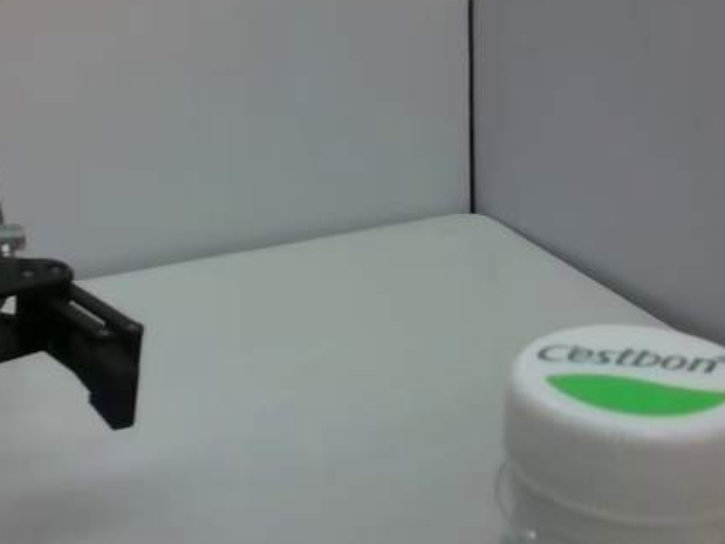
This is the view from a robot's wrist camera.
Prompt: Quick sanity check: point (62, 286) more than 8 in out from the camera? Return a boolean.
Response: True

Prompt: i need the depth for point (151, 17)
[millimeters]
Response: 783 mm.

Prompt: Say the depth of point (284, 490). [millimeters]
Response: 539 mm.

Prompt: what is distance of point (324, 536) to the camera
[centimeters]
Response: 50.2 cm.

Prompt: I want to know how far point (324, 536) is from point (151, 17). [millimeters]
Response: 449 mm.

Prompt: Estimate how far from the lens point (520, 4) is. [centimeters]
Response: 81.8 cm.

